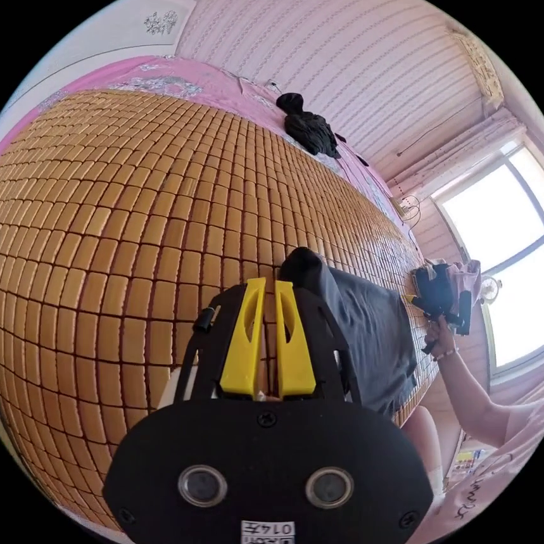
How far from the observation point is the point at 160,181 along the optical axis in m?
0.18

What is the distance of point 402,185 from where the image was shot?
147.8 cm

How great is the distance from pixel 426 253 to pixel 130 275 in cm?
203.7

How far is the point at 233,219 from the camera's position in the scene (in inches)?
8.37

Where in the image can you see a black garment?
[309,127]

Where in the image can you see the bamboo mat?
(126, 190)

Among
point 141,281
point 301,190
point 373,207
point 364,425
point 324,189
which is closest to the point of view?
point 364,425

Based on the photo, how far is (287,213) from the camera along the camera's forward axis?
0.28m

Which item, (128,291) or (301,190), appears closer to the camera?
(128,291)

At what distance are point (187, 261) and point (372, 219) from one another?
2.025ft

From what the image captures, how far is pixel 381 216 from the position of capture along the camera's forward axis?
2.216ft

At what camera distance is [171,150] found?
0.670ft

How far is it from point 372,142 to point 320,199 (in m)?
1.61

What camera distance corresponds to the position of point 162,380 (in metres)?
0.11

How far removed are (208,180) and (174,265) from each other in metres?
0.13

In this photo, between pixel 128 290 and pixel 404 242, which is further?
pixel 404 242

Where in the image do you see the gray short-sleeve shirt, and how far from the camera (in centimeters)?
(373, 330), 28.2 centimeters

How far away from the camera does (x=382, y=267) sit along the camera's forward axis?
0.44 metres

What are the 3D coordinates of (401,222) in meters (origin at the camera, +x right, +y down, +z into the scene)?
(0.875, -0.343, 0.997)

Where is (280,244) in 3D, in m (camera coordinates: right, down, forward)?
(0.011, -0.038, 0.239)
